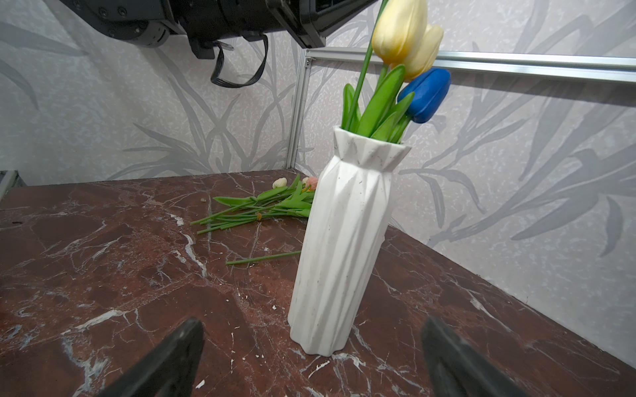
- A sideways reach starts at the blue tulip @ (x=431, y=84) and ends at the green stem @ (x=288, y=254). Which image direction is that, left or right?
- left
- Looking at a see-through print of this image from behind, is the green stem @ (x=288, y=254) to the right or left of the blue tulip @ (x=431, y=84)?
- right
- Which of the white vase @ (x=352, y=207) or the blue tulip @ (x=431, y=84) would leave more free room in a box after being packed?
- the blue tulip
